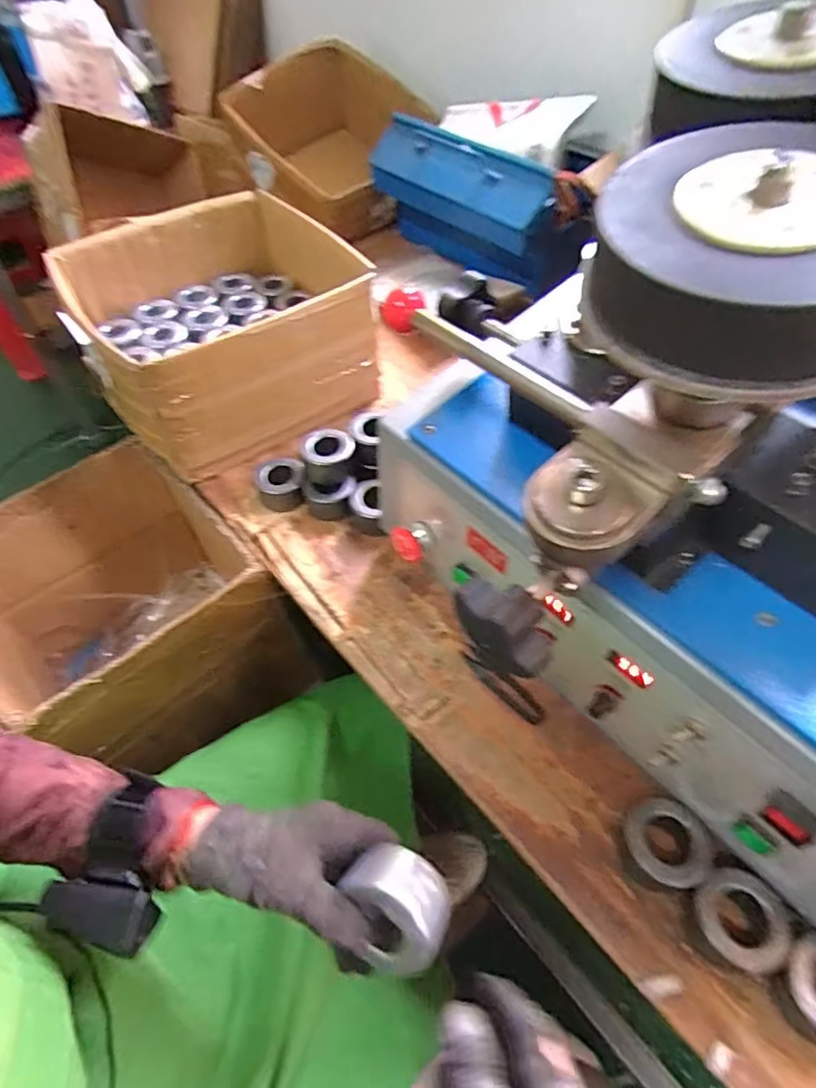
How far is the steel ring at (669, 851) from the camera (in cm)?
44.6
